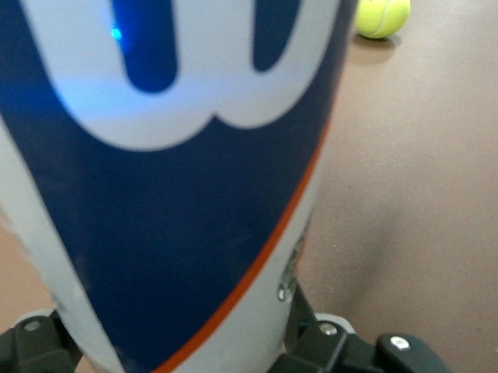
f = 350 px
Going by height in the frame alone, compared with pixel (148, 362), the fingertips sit higher.
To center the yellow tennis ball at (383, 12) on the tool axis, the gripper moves 0.22 m to the right and 0.23 m up.
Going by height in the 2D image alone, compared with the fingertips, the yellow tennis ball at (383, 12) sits higher.
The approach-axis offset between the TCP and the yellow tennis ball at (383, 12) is 0.28 m.
